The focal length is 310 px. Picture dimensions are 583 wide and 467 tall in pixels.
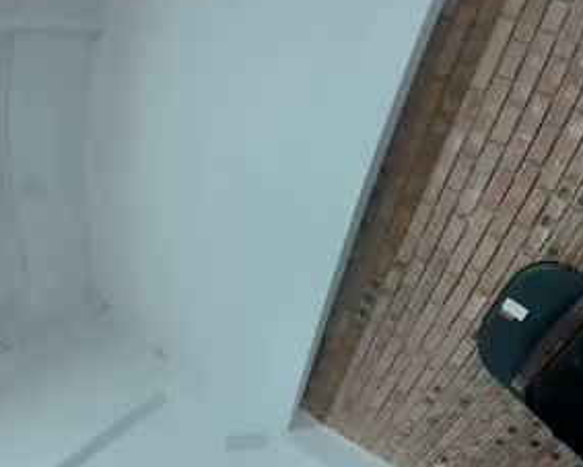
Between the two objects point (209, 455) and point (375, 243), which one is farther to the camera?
point (209, 455)

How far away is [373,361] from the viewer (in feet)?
3.709

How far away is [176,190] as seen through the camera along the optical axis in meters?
1.378

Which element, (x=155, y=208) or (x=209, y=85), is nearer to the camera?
(x=209, y=85)

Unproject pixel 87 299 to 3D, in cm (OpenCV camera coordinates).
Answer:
(-146.9, 37.6, 208.6)

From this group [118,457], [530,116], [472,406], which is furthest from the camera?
[118,457]

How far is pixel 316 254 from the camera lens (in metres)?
1.028

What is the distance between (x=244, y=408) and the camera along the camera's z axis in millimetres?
1464

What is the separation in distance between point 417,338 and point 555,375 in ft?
1.601

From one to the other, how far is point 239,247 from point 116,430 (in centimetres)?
111.9

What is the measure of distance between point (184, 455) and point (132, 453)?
25.6cm

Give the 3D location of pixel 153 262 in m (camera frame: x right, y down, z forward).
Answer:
(-0.712, 0.120, 1.608)

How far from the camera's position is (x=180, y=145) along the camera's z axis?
131.2 cm

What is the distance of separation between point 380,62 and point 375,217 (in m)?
0.464

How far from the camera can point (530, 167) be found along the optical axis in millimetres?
743

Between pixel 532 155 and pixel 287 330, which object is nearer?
pixel 532 155

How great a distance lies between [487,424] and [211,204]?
138.5 cm

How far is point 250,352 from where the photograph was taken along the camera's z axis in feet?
4.320

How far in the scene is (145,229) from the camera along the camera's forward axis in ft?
5.201

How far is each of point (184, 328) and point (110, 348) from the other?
63.6 centimetres

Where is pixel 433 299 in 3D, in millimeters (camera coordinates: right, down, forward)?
(473, 202, 957)

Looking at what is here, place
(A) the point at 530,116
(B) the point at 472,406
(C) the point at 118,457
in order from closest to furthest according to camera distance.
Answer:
(A) the point at 530,116 → (B) the point at 472,406 → (C) the point at 118,457

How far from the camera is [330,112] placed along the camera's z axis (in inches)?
36.34
